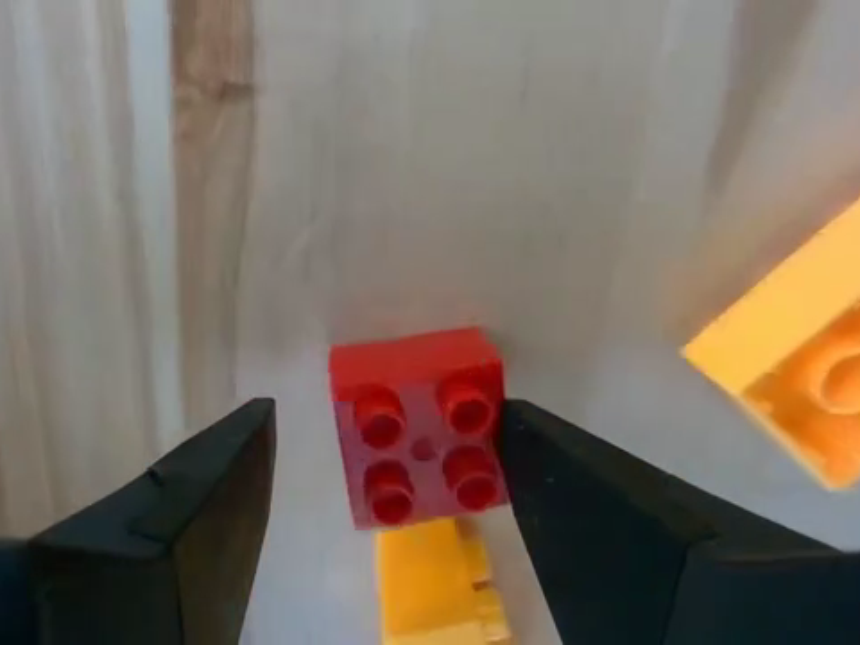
**Report fingertip-to-small red block @ (416, 386) range. Answer in cm.**
1.0 cm.

**How far should you strafe to line up with the yellow-orange block @ (805, 350)? Answer in cm.**
Right 7.0 cm.

**wrist cam: the yellow-orange block @ (805, 350) above or below the jaws' center line, how far
Answer in cm.**
Up 1.7 cm.

